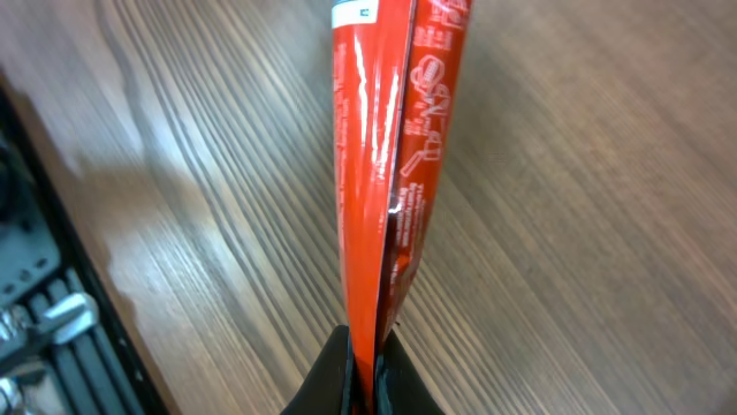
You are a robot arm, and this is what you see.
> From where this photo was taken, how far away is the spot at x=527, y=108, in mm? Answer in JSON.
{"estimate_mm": 256}
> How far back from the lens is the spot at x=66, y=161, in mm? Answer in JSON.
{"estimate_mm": 325}
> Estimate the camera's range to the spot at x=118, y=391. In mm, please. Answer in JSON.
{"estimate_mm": 279}
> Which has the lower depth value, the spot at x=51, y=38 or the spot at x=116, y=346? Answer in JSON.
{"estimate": "spot at x=116, y=346"}
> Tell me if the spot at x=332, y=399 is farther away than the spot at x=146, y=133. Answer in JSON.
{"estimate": false}
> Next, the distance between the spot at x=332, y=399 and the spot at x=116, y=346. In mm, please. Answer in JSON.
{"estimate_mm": 302}
